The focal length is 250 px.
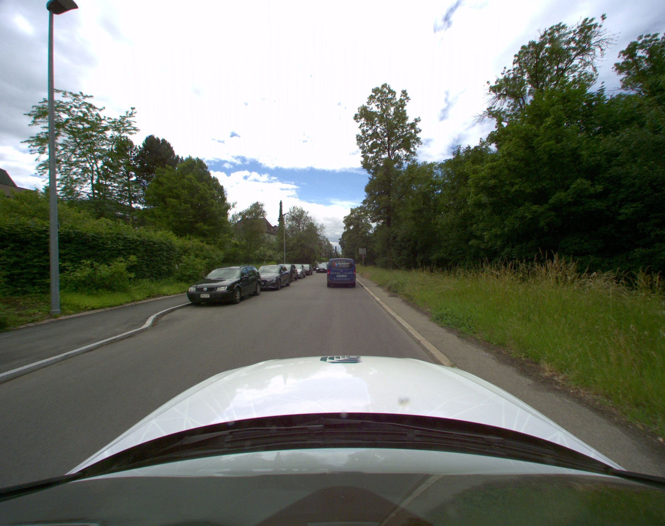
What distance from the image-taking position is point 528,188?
10008 mm

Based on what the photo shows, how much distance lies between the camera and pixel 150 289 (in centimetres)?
997

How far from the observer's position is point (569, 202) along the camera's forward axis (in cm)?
1040

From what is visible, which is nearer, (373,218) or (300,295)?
(300,295)

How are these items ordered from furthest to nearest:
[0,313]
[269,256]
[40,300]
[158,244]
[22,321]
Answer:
[269,256] > [158,244] > [40,300] > [22,321] > [0,313]

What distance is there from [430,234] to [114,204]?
116 ft

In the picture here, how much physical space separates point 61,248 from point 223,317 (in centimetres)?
603

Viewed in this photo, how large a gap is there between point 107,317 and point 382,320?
7.48 meters

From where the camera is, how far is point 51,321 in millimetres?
6169

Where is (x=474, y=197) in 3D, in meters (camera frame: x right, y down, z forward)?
(7.23, -3.34, 13.07)

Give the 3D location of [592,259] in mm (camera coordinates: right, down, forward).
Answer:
(9590, -75, 9354)

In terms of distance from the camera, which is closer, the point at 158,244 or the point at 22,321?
the point at 22,321

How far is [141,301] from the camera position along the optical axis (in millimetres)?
9123

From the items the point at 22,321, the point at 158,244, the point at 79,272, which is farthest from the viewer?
the point at 158,244

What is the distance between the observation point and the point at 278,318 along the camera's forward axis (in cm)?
689

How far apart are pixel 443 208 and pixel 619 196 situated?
1358cm

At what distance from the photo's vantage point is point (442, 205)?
78.5 ft

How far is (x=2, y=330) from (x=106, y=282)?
12.6 feet

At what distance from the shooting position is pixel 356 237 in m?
57.8

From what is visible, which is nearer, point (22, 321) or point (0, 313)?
point (0, 313)

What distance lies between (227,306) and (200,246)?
747cm

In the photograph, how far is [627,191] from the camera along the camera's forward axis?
8.41 meters

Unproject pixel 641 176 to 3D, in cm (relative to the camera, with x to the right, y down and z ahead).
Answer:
(900, -250, 737)
